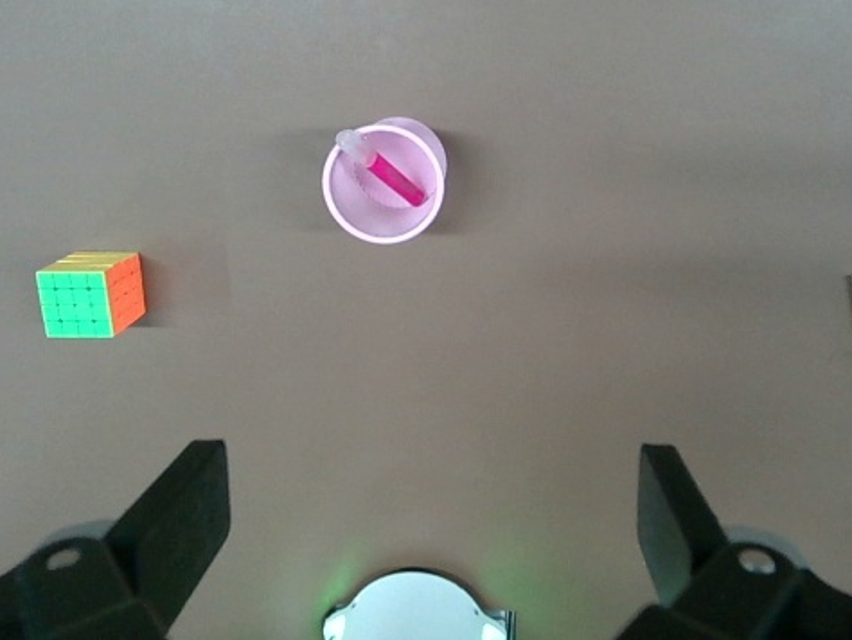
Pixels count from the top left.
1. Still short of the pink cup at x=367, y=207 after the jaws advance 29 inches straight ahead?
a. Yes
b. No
b.
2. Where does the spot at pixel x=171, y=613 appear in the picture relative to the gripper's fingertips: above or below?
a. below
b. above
a.
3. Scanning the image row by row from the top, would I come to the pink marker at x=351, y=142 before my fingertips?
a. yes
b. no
a.
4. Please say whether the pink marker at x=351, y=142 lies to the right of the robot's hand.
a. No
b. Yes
a.
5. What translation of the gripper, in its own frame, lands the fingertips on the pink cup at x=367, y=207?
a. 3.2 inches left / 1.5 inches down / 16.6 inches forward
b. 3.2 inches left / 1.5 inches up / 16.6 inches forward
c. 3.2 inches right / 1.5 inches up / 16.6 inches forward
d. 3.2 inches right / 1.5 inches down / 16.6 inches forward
b.
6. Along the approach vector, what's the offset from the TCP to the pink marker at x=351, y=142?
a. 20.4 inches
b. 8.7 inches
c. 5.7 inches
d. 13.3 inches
d.
